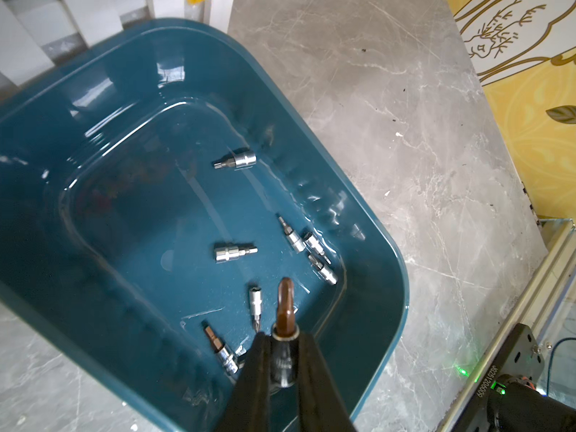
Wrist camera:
i need the depth for pixel (291, 151)

0.178 metres.

What margin of depth does pixel (338, 17) have over pixel (265, 40)?

0.034 metres.

Estimate the distance from the camera to pixel (235, 321).

0.195 metres.

